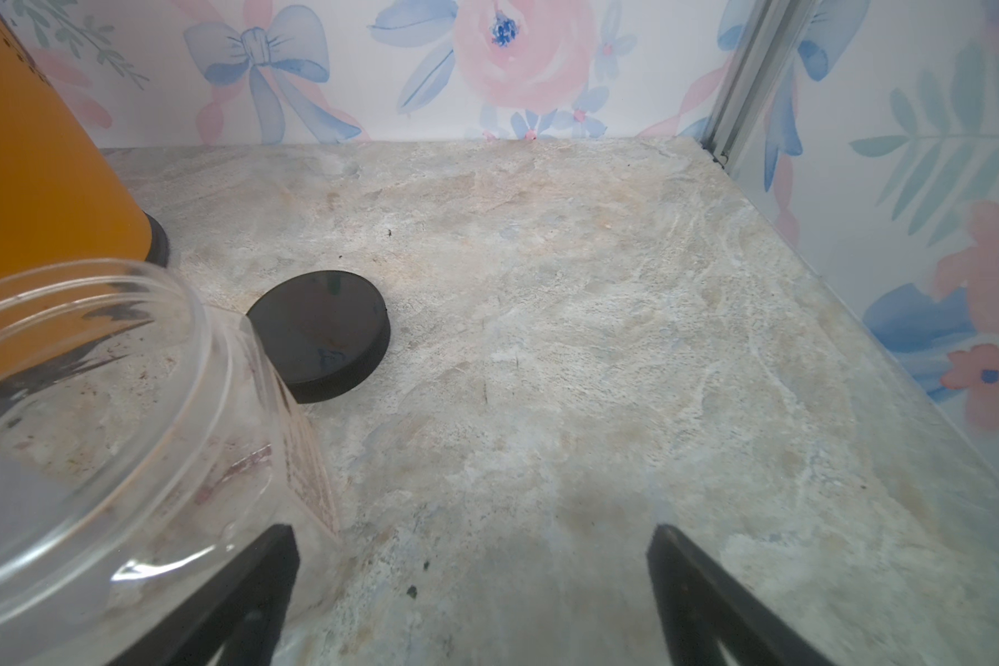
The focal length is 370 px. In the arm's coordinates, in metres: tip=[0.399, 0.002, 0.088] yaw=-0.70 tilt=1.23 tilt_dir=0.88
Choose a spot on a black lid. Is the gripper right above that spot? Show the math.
Black lid: pixel (320, 320)
Where the gripper would land: (480, 609)
Offset right in the image ≈ -0.099 m
Offset up in the image ≈ 0.135 m
Image right, in the arm's axes = (cos(yaw), sin(yaw)) = (cos(-0.70), sin(-0.70)) = (0.765, -0.644)
Image up, in the arm's axes = (-sin(yaw), cos(yaw)) = (0.644, 0.765)
Move = offset right · image right + offset up · image up = -0.099 · (0.765, -0.644) + 0.135 · (0.644, 0.765) = (0.011, 0.167) m
Goal = tip + move = (0.399, 0.002) + (0.011, 0.167) = (0.410, 0.169) m
Length of the move = √(0.011² + 0.167²) = 0.167 m
Lined up (within 0.02 m)? 0.167 ≥ 0.02, so no
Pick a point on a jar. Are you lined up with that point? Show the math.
Jar: pixel (113, 398)
Where the gripper would land: (480, 609)
Offset right in the image ≈ -0.211 m
Offset up in the image ≈ 0.091 m
Image right, in the arm's axes = (cos(yaw), sin(yaw)) = (cos(-0.70), sin(-0.70)) = (0.765, -0.644)
Image up, in the arm's axes = (-sin(yaw), cos(yaw)) = (0.644, 0.765)
Move = offset right · image right + offset up · image up = -0.211 · (0.765, -0.644) + 0.091 · (0.644, 0.765) = (-0.103, 0.205) m
Goal = tip + move = (0.399, 0.002) + (-0.103, 0.205) = (0.296, 0.207) m
Length of the move = √((-0.103)² + 0.205²) = 0.229 m
Lined up (within 0.02 m)? 0.229 ≥ 0.02, so no
